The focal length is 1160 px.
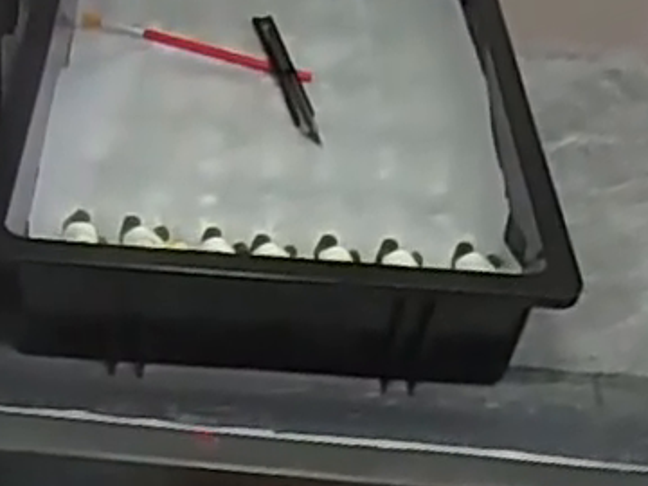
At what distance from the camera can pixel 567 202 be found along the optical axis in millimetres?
805

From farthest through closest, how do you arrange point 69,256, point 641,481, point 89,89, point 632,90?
1. point 632,90
2. point 89,89
3. point 69,256
4. point 641,481

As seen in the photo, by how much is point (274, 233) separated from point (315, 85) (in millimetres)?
181

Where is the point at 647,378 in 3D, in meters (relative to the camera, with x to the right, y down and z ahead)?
(0.188, 0.079, 0.687)

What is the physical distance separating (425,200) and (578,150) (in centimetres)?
17.9

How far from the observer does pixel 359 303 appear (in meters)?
0.618

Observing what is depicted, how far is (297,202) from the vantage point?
717 millimetres

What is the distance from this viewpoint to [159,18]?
846mm

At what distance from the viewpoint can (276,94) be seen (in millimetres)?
800

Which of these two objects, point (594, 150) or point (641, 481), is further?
point (594, 150)

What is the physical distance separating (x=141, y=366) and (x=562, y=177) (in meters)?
0.342

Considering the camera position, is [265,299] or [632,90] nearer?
[265,299]

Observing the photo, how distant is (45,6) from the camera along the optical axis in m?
0.727

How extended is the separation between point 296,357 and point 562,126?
1.135ft

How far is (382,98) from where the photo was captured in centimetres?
80.7

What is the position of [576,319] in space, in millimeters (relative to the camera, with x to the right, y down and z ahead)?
(155, 47, 723)

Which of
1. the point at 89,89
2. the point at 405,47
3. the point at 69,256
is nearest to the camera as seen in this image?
the point at 69,256

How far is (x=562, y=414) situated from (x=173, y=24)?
0.399 meters

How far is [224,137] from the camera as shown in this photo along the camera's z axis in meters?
0.760

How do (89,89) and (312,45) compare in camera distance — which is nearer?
(89,89)

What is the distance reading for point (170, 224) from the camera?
0.675 m

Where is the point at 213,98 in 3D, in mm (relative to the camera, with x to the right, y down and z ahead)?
(-75, -98, 787)

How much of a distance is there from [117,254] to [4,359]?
0.333 feet
